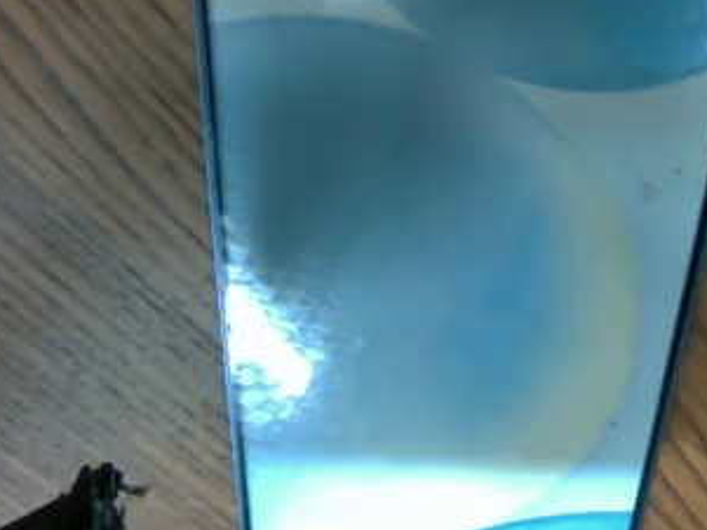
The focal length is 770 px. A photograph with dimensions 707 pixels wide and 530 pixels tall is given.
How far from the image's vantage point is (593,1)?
0.099m

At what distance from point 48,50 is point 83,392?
6.2 cm

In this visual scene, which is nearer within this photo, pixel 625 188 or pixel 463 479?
pixel 625 188

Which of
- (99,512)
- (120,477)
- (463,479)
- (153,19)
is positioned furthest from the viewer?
(120,477)

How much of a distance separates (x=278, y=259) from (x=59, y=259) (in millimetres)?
40

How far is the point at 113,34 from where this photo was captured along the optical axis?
0.120m

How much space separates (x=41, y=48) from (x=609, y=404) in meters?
0.106

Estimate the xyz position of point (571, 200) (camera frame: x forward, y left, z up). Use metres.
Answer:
(0.112, -0.033, 0.010)

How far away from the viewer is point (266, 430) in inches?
5.48

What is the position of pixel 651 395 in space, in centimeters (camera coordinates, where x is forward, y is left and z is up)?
(12.5, -5.1, -2.3)

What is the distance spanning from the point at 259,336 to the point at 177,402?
29 millimetres

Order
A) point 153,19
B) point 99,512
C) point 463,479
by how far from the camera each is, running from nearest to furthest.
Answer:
point 99,512, point 153,19, point 463,479

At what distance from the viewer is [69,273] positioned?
0.458 feet

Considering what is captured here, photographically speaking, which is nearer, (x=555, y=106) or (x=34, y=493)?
(x=555, y=106)

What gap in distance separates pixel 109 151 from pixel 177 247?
18mm

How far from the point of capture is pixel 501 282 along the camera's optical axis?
12.0 cm

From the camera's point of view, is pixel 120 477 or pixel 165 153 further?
pixel 120 477

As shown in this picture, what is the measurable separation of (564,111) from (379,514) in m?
0.083

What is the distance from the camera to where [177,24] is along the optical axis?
0.386 ft

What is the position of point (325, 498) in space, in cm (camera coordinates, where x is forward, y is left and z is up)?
(14.4, 0.5, -4.3)

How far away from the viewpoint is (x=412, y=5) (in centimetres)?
10.3

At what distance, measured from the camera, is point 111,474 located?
158mm

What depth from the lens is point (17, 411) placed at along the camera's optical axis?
0.155 metres
